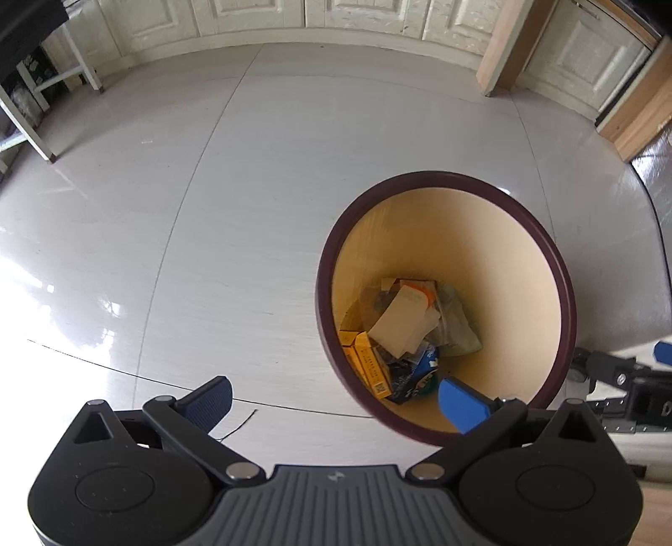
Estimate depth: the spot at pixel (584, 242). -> 560 mm
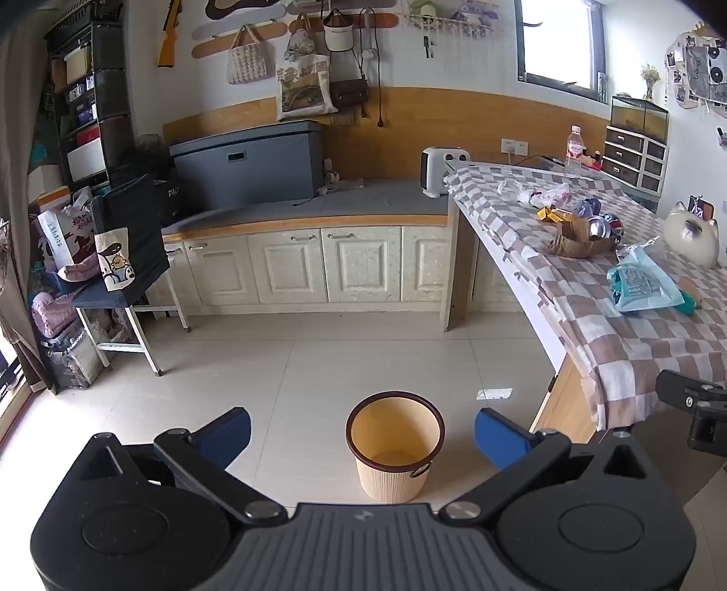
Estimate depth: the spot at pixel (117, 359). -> 1459 mm
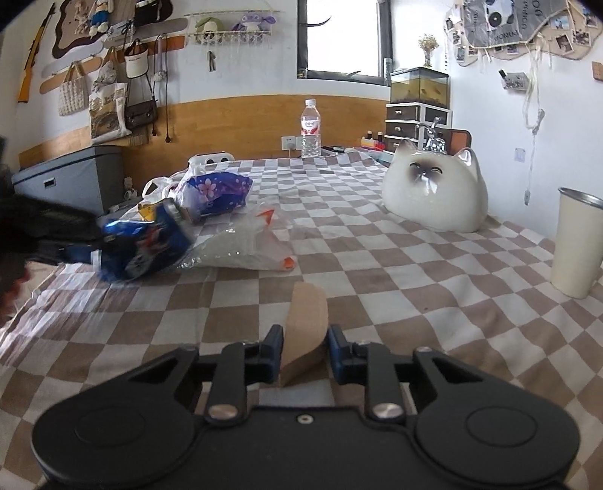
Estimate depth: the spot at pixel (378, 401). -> 61 mm
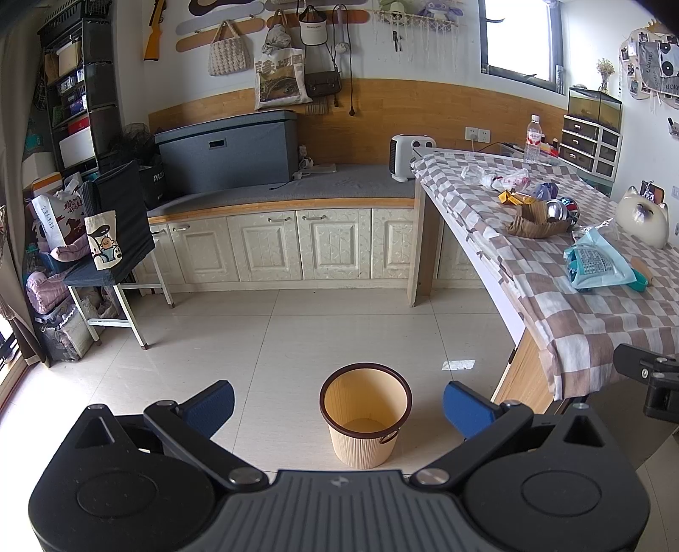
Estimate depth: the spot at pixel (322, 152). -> 1732 mm
